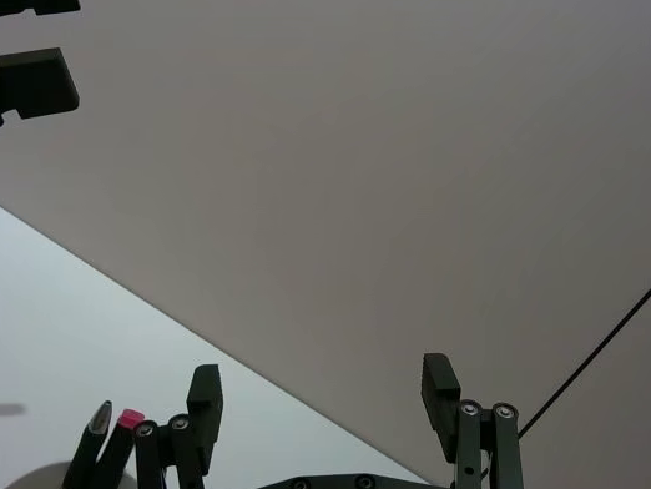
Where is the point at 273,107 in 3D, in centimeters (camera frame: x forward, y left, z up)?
(43.5, 4.6, 12.3)

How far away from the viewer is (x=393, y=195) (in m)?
0.429

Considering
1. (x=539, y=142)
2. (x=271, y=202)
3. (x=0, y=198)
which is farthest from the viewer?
(x=0, y=198)

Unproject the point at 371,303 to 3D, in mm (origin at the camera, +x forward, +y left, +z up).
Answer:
(472, -43, -56)

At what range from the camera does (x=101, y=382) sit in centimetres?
44.4

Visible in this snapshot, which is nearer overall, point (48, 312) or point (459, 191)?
point (459, 191)

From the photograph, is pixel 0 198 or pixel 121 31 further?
pixel 0 198

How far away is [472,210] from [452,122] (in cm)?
7.5

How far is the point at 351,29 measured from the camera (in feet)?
1.286

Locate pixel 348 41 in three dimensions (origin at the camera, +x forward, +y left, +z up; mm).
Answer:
(396, -19, 166)

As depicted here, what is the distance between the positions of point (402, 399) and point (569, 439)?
6.02 inches

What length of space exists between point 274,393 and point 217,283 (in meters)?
0.130

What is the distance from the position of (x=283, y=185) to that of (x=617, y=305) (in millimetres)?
299

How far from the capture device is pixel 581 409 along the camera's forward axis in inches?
17.44

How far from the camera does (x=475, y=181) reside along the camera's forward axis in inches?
15.90

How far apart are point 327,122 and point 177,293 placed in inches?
10.10

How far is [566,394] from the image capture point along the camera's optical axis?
443 mm

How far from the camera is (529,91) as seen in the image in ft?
1.210

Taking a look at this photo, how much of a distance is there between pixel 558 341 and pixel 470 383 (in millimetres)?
89

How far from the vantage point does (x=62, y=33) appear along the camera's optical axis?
0.472 m

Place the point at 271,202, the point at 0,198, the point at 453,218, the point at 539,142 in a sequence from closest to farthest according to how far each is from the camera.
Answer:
the point at 539,142 → the point at 453,218 → the point at 271,202 → the point at 0,198

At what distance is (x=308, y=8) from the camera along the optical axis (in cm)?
39.6

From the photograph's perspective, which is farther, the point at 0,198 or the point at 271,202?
the point at 0,198
